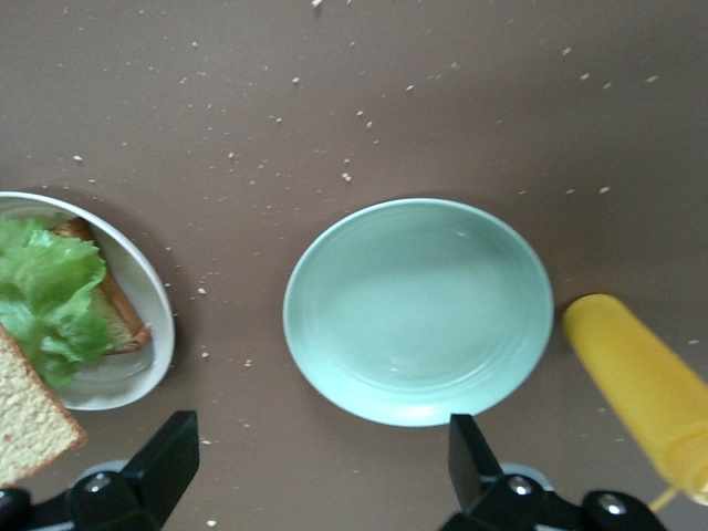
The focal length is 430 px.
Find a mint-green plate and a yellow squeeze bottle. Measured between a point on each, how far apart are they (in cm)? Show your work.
Mint-green plate: at (418, 304), depth ≈ 33.8 cm
Yellow squeeze bottle: at (649, 387), depth ≈ 24.3 cm
Difference across the image ≈ 12.5 cm
Depth difference = 33.8 - 24.3 = 9.5 cm
Distance = sqrt(difference across the image^2 + depth difference^2) = sqrt(12.5^2 + 9.5^2) = 15.7 cm
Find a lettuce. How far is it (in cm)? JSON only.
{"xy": [50, 271], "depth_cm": 30.9}
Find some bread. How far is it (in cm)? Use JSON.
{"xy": [40, 430], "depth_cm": 27.0}
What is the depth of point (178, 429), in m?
0.133
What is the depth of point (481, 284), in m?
0.326
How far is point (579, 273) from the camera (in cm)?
32.4
